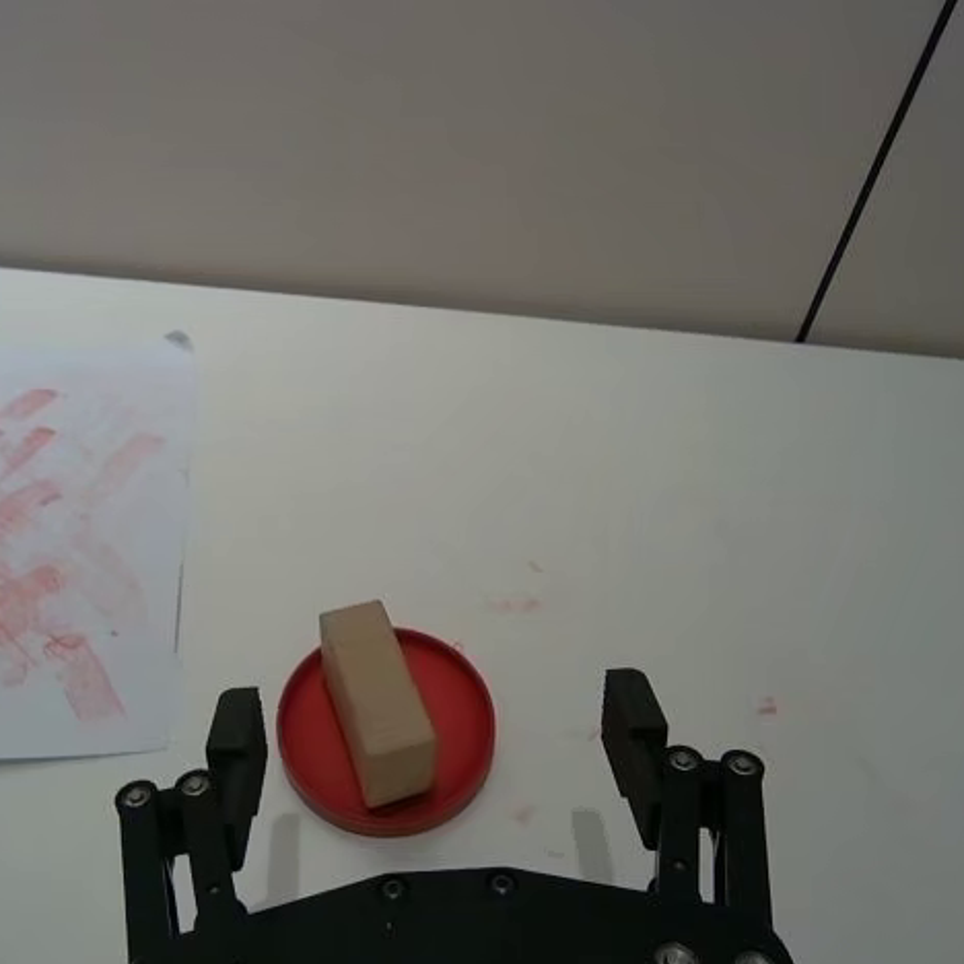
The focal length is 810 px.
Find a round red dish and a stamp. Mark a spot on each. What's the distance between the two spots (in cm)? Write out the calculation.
Round red dish: at (456, 726), depth ≈ 23.8 cm
Stamp: at (375, 703), depth ≈ 20.6 cm
Offset in the image plane ≈ 2.6 cm
Depth offset = 23.8 - 20.6 = 3.2 cm
Distance = √(offset in the image plane² + depth offset²) = √(2.6² + 3.2²) = 4.1 cm
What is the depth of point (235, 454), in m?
0.316
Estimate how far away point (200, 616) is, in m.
0.264
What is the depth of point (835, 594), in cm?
29.8
